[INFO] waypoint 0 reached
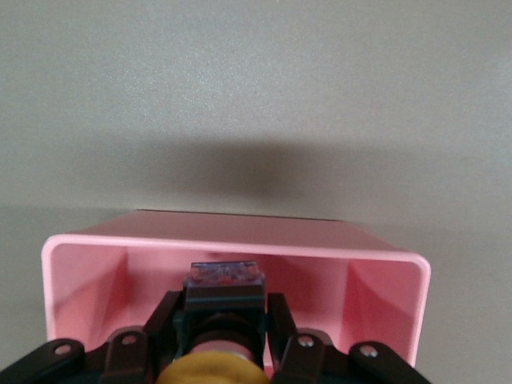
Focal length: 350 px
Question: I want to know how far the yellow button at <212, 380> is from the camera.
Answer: The depth is 9.9 centimeters.

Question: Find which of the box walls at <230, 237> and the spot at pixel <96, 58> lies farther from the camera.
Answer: the spot at pixel <96, 58>

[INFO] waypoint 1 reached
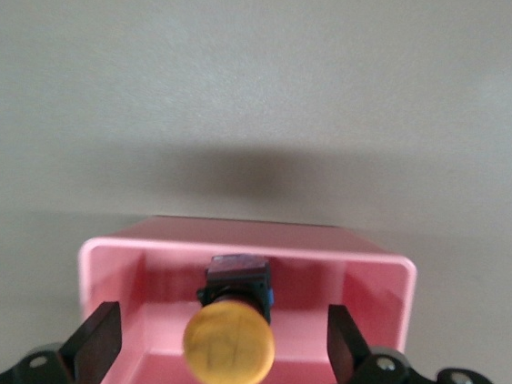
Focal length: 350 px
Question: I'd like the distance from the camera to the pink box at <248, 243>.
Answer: Its depth is about 16.6 centimeters.

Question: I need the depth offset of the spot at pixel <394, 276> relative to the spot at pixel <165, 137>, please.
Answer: I'd say -3.9 centimeters.

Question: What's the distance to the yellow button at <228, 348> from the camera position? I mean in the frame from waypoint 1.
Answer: 13.8 centimeters from the camera.

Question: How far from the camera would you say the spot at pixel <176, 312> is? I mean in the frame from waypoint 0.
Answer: 14.3 centimeters, roughly.

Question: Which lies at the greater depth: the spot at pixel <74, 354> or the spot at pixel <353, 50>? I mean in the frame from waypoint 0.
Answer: the spot at pixel <353, 50>

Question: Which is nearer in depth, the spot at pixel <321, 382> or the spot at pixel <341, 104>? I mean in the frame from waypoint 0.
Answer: I'd say the spot at pixel <321, 382>.

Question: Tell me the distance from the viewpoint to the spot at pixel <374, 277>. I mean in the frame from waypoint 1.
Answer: The spot at pixel <374, 277> sits about 19.0 centimeters away.

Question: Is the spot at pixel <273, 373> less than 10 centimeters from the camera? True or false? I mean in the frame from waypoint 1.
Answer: False.

